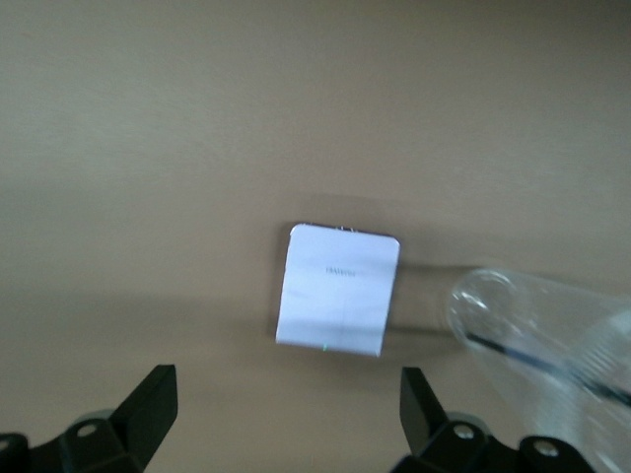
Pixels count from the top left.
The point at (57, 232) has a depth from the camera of 258 millimetres.
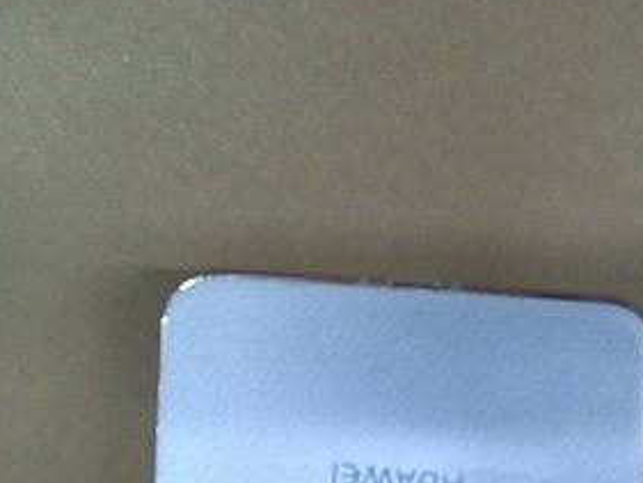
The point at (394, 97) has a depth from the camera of 163 millimetres.
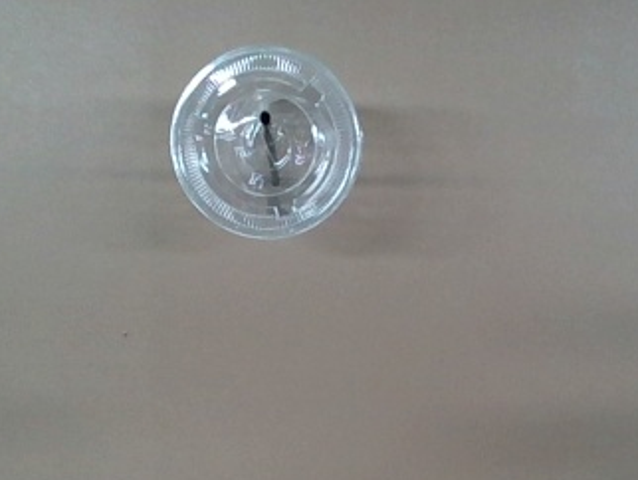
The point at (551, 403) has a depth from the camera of 563 millimetres.
